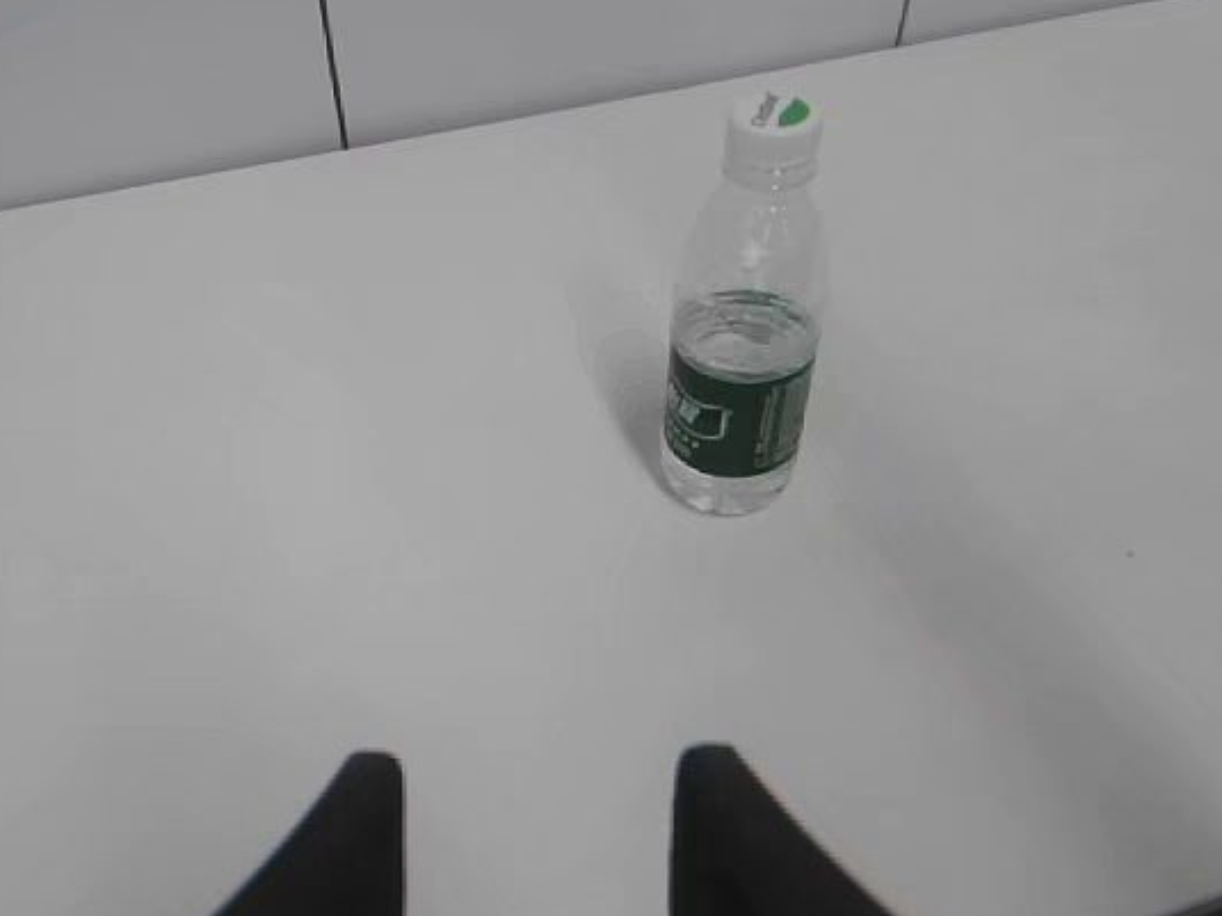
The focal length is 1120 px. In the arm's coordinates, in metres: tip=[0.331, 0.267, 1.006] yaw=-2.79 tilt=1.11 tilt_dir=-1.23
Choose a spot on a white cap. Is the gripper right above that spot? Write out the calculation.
White cap: pixel (775, 129)
Spot straight below the gripper: below the image
Gap right in the image ~ 0.079 m
Gap up in the image ~ 0.278 m
Image right, in the arm's axes = (cos(yaw), sin(yaw)) = (cos(-2.79), sin(-2.79)) = (-0.939, -0.344)
Image up, in the arm's axes = (-sin(yaw), cos(yaw)) = (0.344, -0.939)
Move = gap right * image right + gap up * image up = 0.079 * (-0.939, -0.344) + 0.278 * (0.344, -0.939) = (0.021, -0.288) m
Goal = tip + move = (0.331, 0.267) + (0.021, -0.288) = (0.352, -0.021) m
Length of the move = sqrt(0.021**2 + (-0.288)**2) = 0.289 m
Lined up (within 0.02 m)? 0.289 >= 0.02, so no
